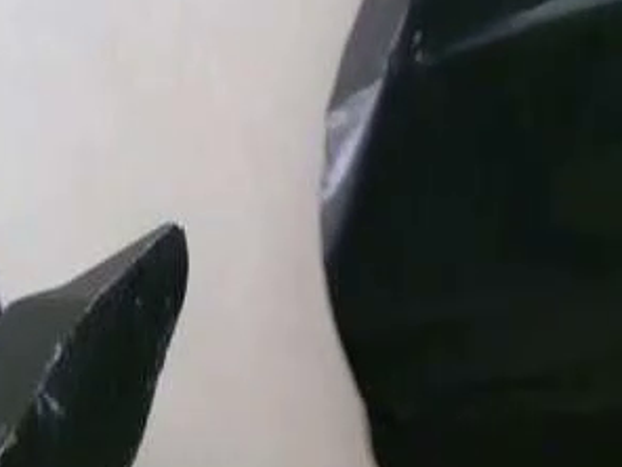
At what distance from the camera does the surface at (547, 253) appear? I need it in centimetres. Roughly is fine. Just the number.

34

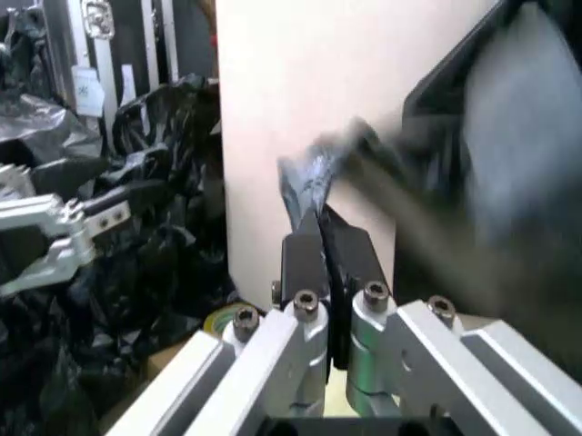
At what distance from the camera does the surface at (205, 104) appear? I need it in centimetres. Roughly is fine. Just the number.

82

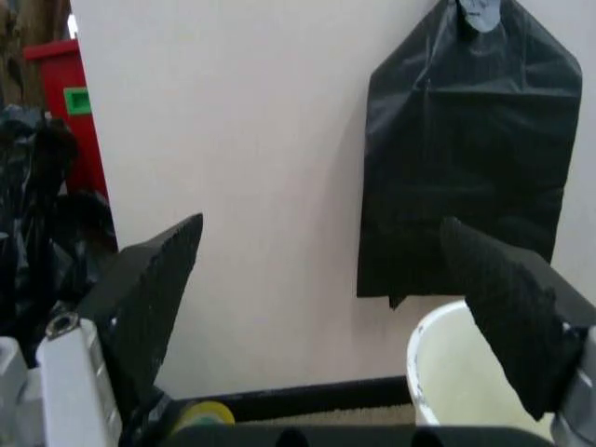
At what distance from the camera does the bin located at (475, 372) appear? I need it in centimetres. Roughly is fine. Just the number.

40

